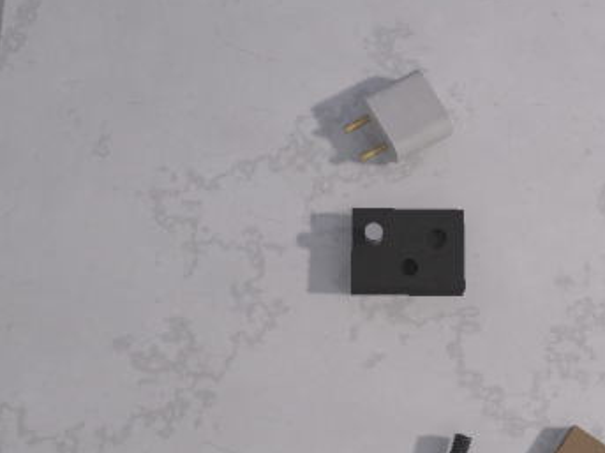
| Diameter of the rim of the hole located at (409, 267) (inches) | 0.4 |
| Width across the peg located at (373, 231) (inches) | 0.4 |
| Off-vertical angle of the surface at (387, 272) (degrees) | 90 |
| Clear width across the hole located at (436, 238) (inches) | 0.4 |
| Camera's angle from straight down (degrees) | 19 |
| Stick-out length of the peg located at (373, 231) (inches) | 0.3 |
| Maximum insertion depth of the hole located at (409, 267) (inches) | 0.2 |
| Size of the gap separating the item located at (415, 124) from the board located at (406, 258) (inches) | 1.1 |
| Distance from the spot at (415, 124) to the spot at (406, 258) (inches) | 3.0 |
